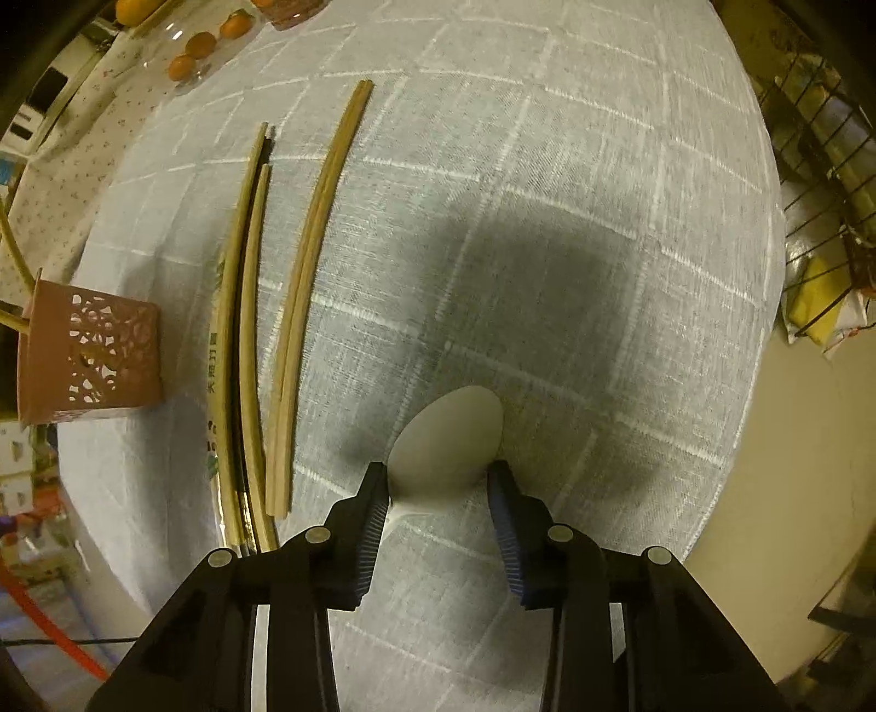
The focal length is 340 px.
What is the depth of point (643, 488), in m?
0.110
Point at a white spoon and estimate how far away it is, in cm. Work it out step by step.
Position in the image: (442, 453)
Endpoints: (403, 429), (467, 493)
Size in the image = √((467 − 403)² + (493 − 429)²) = 91 px
Real size ≈ 3.4 cm
Depth = focal length × real size ÷ size in the image = 340 × 3.4 ÷ 91 = 12.7 cm
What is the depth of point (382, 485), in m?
0.111
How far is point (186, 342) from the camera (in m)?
0.152
